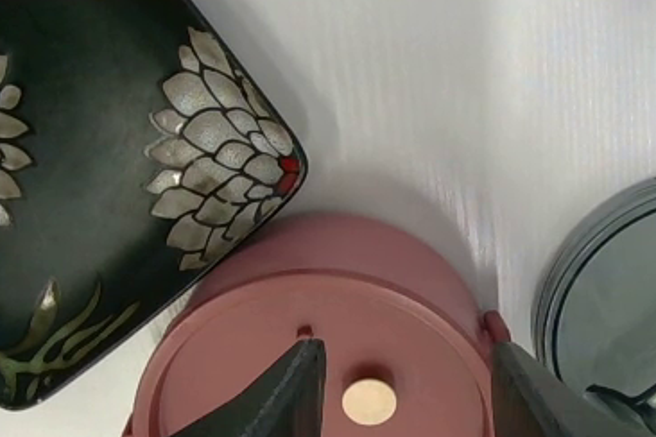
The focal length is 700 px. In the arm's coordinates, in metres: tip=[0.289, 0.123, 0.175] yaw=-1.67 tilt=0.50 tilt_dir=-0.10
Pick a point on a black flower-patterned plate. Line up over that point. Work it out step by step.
Black flower-patterned plate: at (122, 156)
Where the gripper would land: (409, 174)
Gap right in the picture ≈ -0.119 m
Gap up in the picture ≈ 0.012 m
Picture right, in the arm's axes = (cos(yaw), sin(yaw)) = (cos(-1.67), sin(-1.67)) = (-0.099, -0.995)
Picture up, in the arm's axes = (-sin(yaw), cos(yaw)) = (0.995, -0.099)
Move = gap right × picture right + gap up × picture up = -0.119 × (-0.099, -0.995) + 0.012 × (0.995, -0.099) = (0.024, 0.117) m
Goal = tip + move = (0.289, 0.123) + (0.024, 0.117) = (0.313, 0.240) m
Distance to move = √(0.024² + 0.117²) = 0.119 m
Lined up to begin with (within 0.02 m)? 0.119 ≥ 0.02, so no
